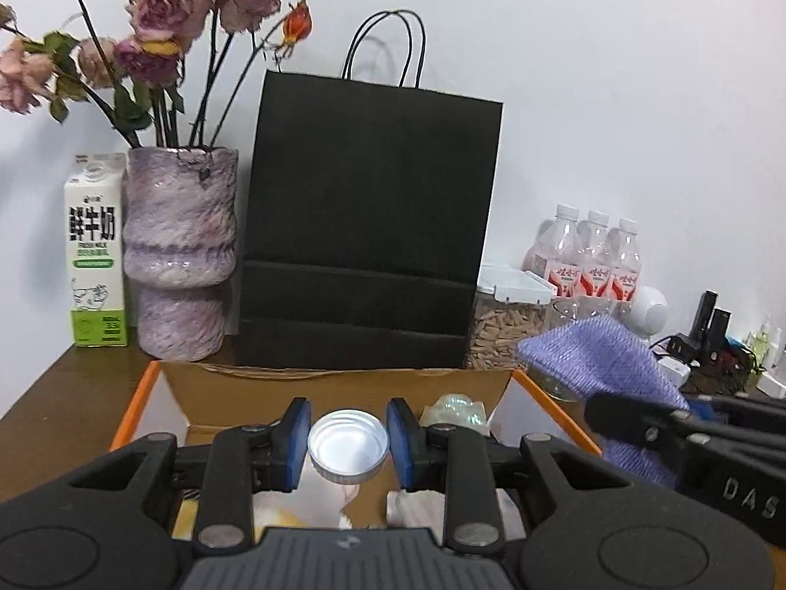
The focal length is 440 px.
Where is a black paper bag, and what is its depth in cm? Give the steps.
Position in the image: (371, 183)
Opposite edges: (247, 215), (482, 245)
Apparent size = √((482 − 247)² + (245 − 215)²) = 237 px
Physical size ≈ 25.0 cm
Distance = focal length × physical size ÷ apparent size = 440 × 25.0 ÷ 237 = 46.4 cm
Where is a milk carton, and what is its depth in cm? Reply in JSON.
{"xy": [92, 191], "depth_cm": 42.2}
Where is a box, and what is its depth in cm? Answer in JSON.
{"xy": [193, 401], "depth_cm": 35.1}
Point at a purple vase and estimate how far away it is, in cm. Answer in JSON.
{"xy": [180, 228], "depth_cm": 41.6}
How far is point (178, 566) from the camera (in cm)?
5.1
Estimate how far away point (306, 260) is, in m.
0.455
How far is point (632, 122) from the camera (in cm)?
52.9
